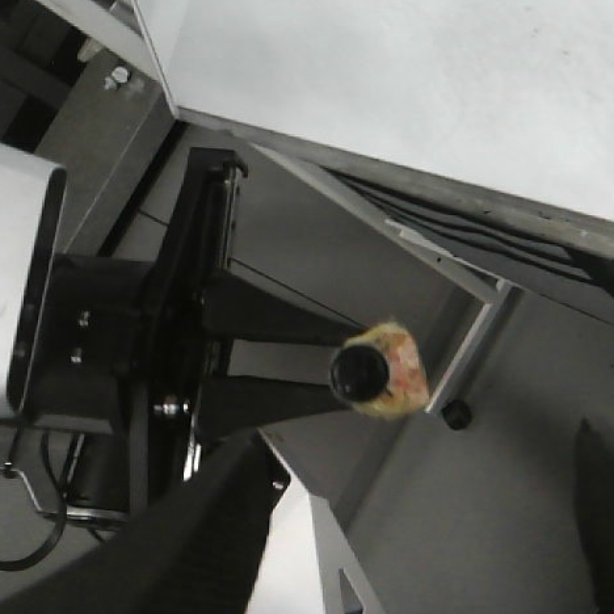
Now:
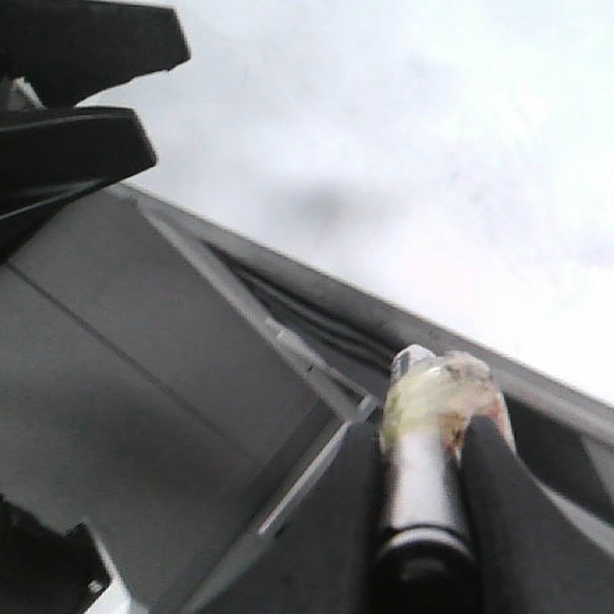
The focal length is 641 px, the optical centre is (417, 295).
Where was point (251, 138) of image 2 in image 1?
[317, 35]
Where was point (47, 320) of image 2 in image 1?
hidden
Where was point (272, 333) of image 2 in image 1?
[394, 232]
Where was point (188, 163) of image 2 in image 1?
[266, 77]
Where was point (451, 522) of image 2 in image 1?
moved
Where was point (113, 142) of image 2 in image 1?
moved
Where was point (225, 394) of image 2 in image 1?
[362, 299]
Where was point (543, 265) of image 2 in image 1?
out of view
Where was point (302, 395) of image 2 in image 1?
[435, 289]
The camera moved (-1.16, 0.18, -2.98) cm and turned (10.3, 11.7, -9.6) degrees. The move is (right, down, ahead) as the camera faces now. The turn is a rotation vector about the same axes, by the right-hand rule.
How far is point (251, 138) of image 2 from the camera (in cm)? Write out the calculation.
Match in image 1: (317, 35)
Lens distortion: small
With the camera's turn undone = (317, 35) rotated by (-10.3, -11.7, 9.6) degrees = (223, 129)
Shift in x = 223 - 251 = -28 px
Pixels from centre = 223 - 417 = -194 px
Depth = (focal length * move right - pixels from centre * move ahead) / shift = (641 * (-1.16) - (-194) * (-2.98)) / (-28) = (-743.56 - 578.12) / (-28) = -1321.68 / (-28) = 47.2 cm
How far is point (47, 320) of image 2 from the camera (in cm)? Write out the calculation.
Match in image 1: hidden, so can't triangulate
Estimated depth ≈ 100.0 cm
